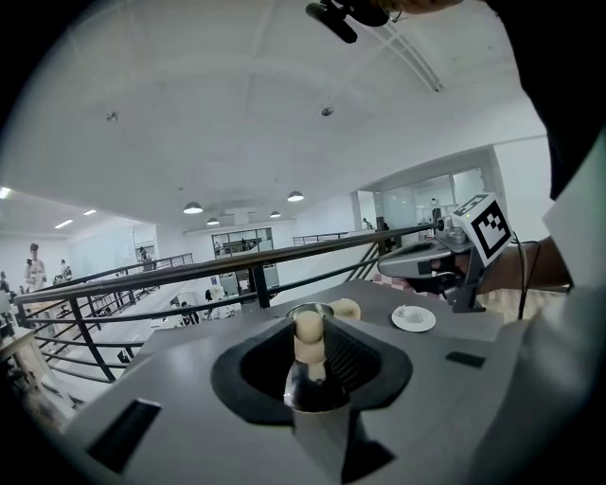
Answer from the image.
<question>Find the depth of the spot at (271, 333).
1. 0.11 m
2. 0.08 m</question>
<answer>2</answer>
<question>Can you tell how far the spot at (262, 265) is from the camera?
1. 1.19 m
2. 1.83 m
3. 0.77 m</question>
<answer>3</answer>
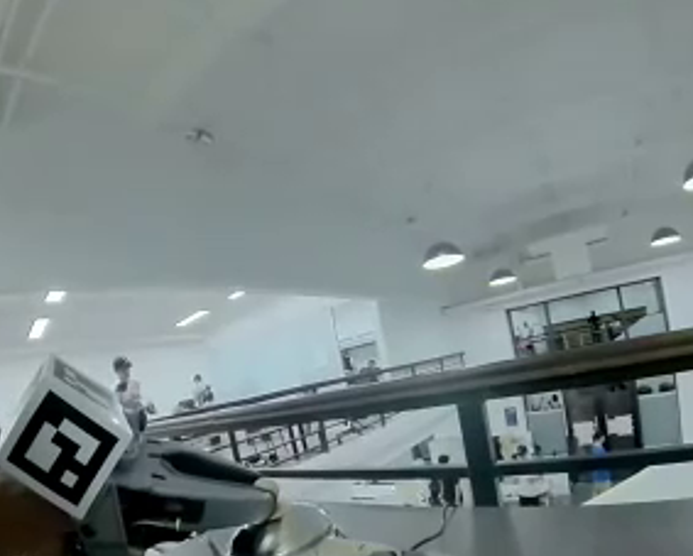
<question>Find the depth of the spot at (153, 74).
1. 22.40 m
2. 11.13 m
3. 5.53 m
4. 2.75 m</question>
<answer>4</answer>
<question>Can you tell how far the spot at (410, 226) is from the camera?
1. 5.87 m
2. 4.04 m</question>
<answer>1</answer>
